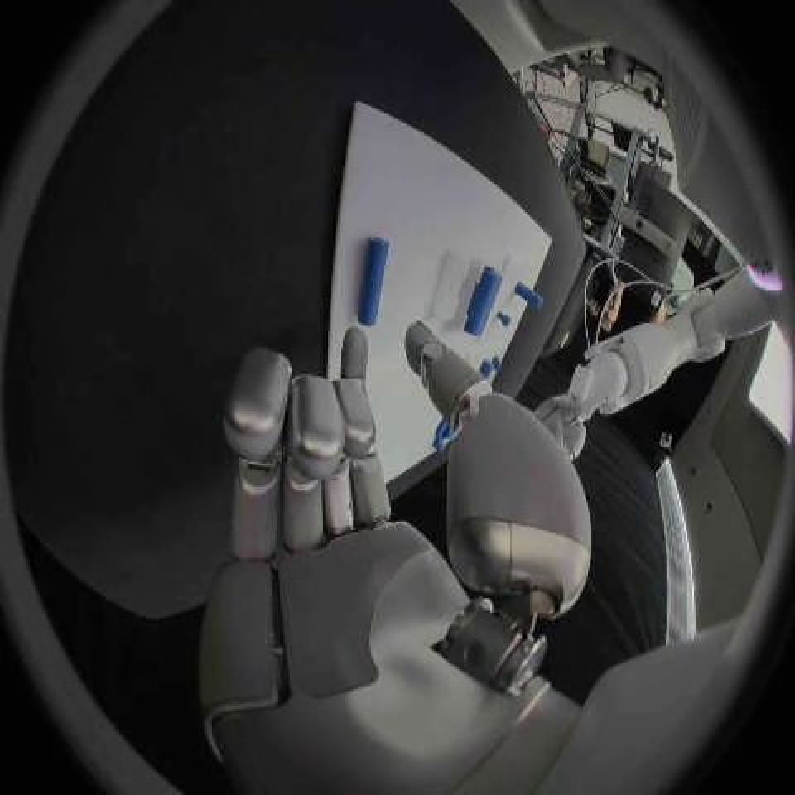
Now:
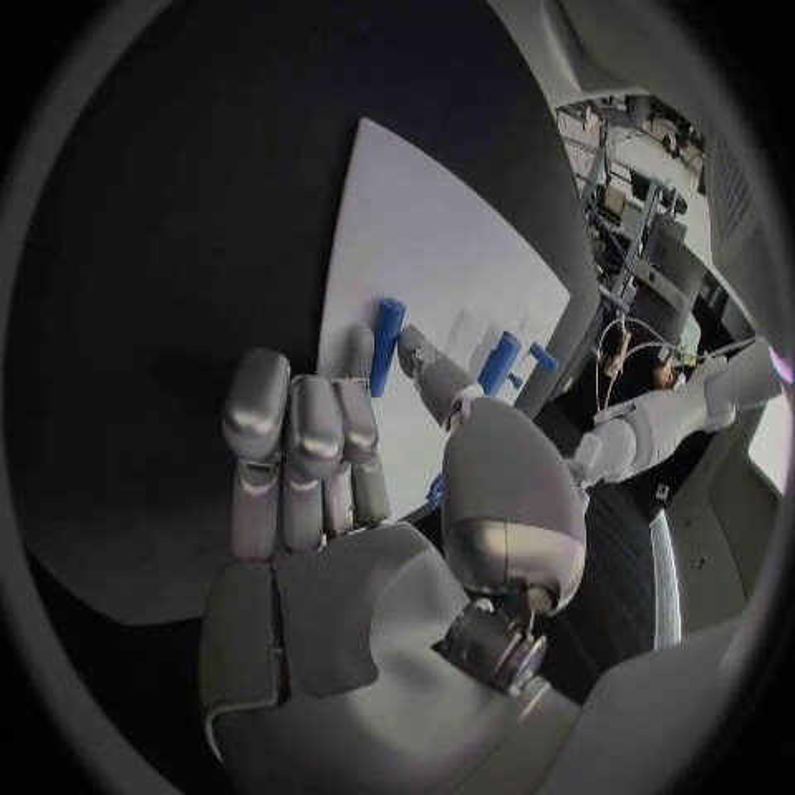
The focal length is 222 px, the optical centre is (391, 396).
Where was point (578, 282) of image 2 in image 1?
[559, 228]
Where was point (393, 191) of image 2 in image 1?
[384, 157]
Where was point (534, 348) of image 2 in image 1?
[519, 288]
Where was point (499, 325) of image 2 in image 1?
[481, 260]
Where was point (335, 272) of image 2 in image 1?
[345, 221]
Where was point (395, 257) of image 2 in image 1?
[389, 208]
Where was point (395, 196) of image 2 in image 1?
[386, 161]
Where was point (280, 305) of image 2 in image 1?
[303, 251]
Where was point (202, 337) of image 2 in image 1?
[240, 281]
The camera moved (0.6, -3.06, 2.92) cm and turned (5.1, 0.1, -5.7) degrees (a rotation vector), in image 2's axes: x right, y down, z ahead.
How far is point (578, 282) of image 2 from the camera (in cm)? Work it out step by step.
Same point in image 1: (559, 228)
Lens distortion: too large to triangulate
Estimated depth ~ 28.8 cm
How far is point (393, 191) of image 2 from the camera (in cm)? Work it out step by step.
Same point in image 1: (384, 157)
Lens distortion: too large to triangulate
Estimated depth ~ 8.8 cm
